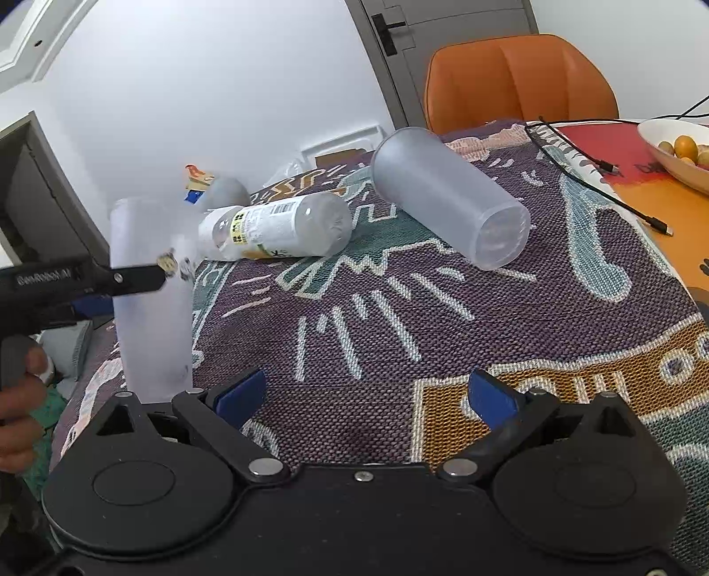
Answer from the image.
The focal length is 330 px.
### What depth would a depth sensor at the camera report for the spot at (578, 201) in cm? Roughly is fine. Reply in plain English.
23 cm from the camera.

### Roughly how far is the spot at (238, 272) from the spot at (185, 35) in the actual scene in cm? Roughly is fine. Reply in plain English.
Approximately 184 cm.

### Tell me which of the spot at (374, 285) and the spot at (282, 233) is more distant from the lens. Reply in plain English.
The spot at (282, 233) is more distant.

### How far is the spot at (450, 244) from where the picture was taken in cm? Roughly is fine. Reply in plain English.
The camera is 25 cm from the spot at (450, 244).

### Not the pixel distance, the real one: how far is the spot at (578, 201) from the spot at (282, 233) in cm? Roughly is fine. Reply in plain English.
They're about 27 cm apart.

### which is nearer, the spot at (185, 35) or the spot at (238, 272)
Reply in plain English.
The closer one is the spot at (238, 272).

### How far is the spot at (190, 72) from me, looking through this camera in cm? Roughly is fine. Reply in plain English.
Depth: 136 cm.

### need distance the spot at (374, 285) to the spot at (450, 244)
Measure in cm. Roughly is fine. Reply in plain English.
They're about 7 cm apart.

